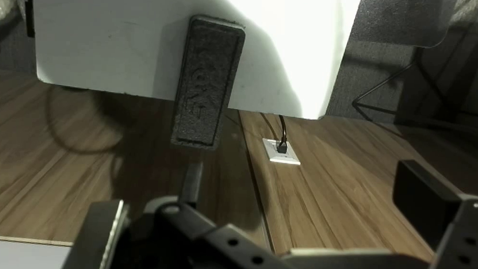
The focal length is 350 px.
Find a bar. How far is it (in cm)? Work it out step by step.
Pixel: (208, 82)
Edge pixels: (193, 147), (219, 19)
Size in the image = sqrt((219 - 193)^2 + (147 - 19)^2) = 131 px
True size: about 13.2 cm
Distance from the camera = focal length * true size / size in the image = 350 * 13.2 / 131 = 35.3 cm
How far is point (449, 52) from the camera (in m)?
1.426
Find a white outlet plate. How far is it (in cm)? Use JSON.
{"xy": [286, 158], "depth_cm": 99.3}
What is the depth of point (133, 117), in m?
1.075
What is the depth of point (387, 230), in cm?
72.1
